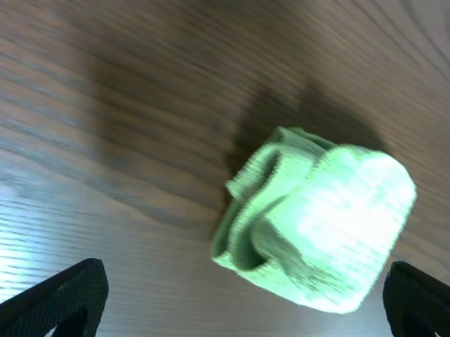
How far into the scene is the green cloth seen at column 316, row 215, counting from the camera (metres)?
From where the picture was taken, the green cloth seen at column 316, row 215 is about 0.203 m away.

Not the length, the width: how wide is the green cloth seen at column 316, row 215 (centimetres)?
The green cloth seen at column 316, row 215 is approximately 10.1 cm in width.

